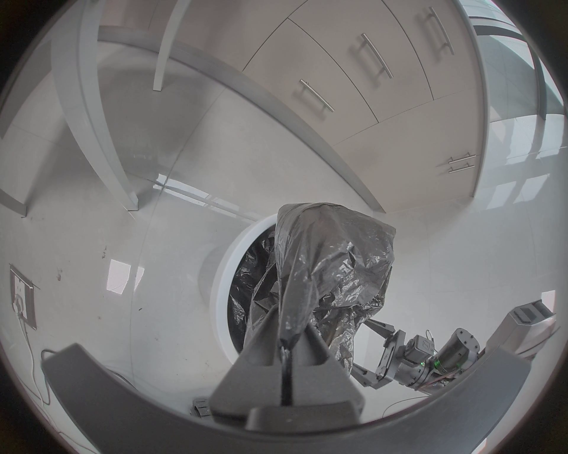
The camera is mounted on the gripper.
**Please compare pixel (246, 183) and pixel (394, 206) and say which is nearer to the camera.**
Pixel (246, 183)

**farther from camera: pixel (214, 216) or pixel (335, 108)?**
Pixel (335, 108)

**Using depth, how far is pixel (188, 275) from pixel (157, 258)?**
3.0 inches

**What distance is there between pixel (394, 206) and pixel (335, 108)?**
32.8 inches

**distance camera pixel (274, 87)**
15.5 inches

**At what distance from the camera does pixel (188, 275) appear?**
11.9 inches

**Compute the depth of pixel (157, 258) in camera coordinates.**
10.4 inches

